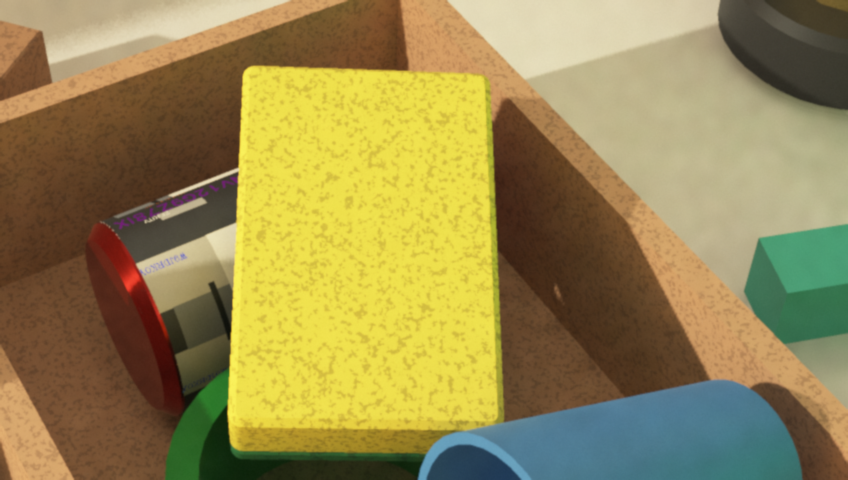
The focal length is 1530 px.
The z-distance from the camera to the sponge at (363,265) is 426 mm.
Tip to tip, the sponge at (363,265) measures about 115 mm.
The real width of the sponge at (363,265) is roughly 73 mm.
